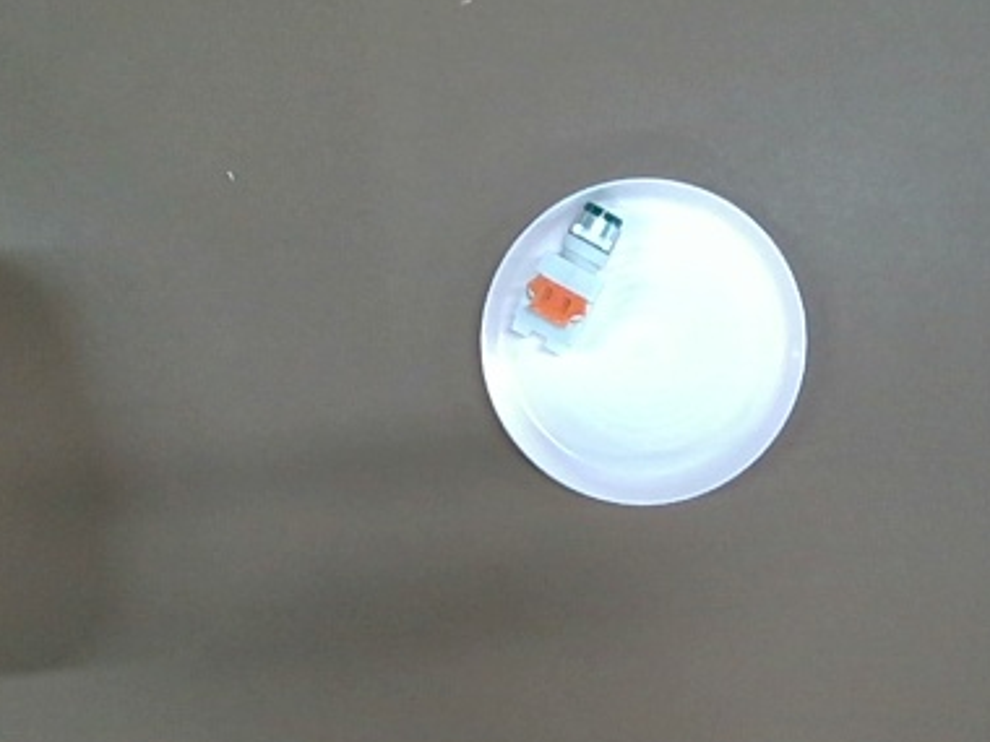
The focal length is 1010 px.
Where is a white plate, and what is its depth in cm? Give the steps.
Pixel: (673, 389)
Edge pixels: (643, 180), (643, 503)
Apparent size = 503 - 180 = 323 px
Real size: about 18.3 cm
Distance = focal length * real size / apparent size = 1010 * 18.3 / 323 = 57.2 cm
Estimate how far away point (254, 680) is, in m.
0.621
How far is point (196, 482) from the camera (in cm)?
60.6
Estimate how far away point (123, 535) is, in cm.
61.1
